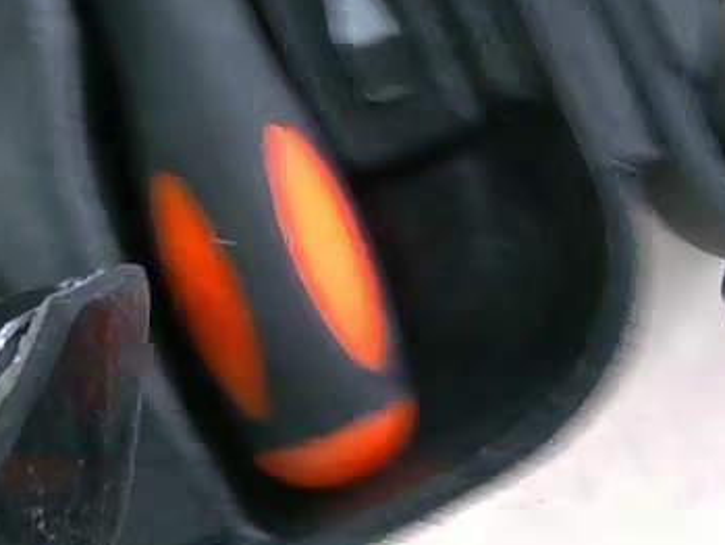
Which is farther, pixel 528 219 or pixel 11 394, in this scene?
pixel 528 219

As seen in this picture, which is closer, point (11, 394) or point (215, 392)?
point (11, 394)

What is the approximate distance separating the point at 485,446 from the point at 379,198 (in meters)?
0.04

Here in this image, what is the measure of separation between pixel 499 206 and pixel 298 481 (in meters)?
0.05

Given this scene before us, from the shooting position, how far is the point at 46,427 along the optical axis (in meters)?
0.07

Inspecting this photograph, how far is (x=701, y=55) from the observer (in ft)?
0.39

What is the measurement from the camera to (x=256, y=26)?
11.6 cm

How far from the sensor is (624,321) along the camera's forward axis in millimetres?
113

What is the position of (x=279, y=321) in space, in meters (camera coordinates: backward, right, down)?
(-0.110, -0.011, 0.006)

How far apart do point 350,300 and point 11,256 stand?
0.05 meters

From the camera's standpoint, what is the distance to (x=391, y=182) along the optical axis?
0.12m

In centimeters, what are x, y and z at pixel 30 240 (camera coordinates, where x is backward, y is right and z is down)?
(-11.0, -4.5, -0.4)

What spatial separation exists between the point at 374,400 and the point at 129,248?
0.129 ft

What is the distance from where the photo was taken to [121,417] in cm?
8.9

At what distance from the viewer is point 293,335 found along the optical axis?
0.364 feet

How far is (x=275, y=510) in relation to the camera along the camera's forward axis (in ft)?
0.37

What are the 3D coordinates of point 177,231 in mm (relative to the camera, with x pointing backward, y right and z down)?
(-111, -25, -6)

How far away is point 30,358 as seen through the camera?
0.07 meters

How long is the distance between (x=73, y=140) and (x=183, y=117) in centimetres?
1.5
